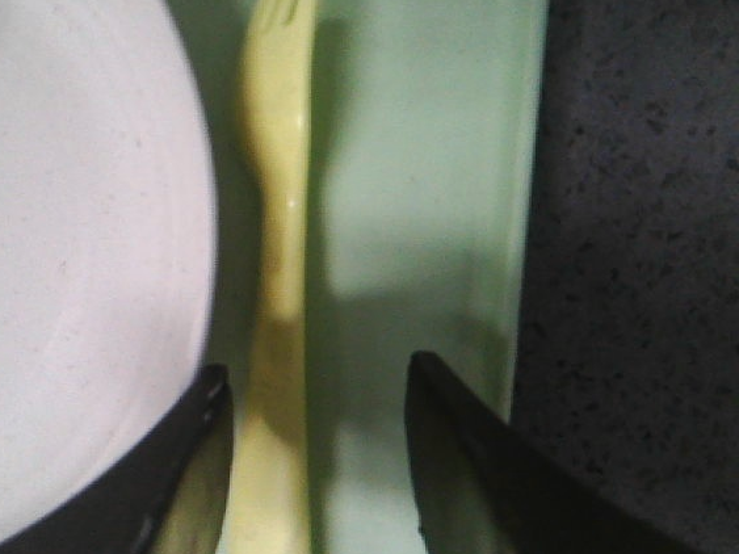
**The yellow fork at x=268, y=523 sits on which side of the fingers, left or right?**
Left for the yellow fork at x=268, y=523.

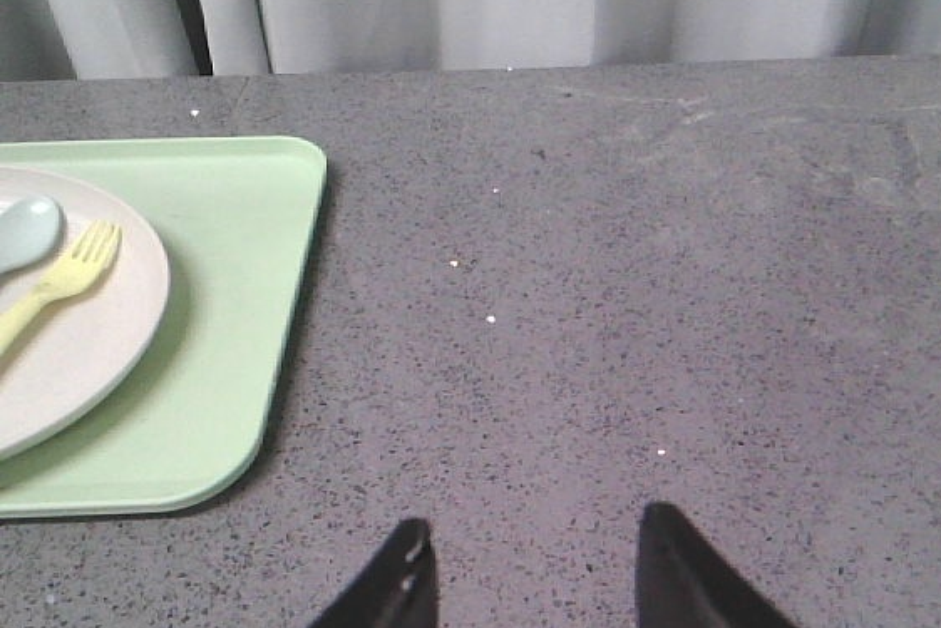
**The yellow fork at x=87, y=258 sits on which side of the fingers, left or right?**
Left for the yellow fork at x=87, y=258.

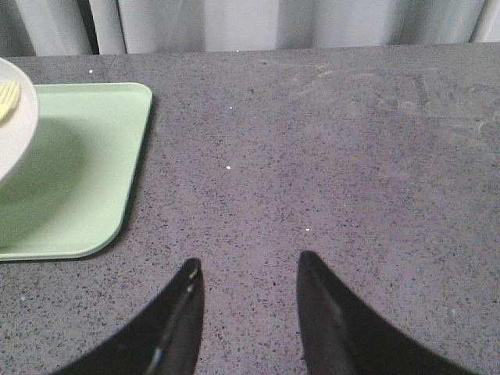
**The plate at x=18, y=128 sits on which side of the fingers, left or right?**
Left for the plate at x=18, y=128.

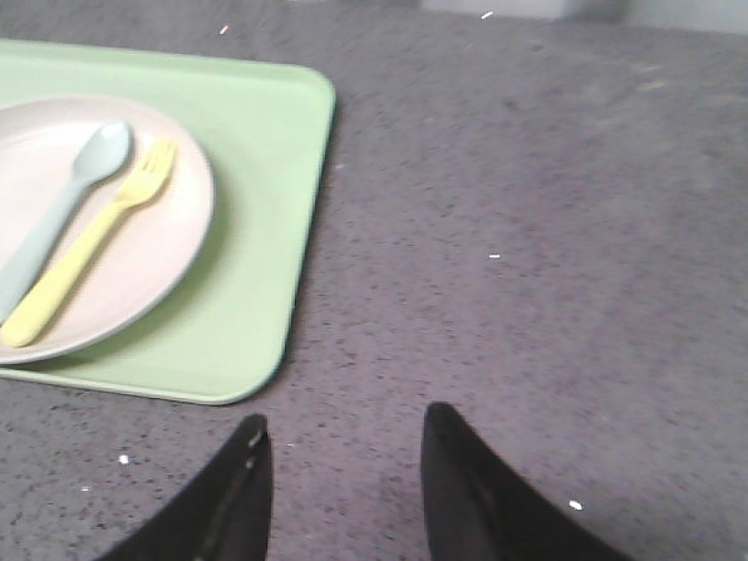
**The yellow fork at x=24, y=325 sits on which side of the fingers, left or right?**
Left for the yellow fork at x=24, y=325.

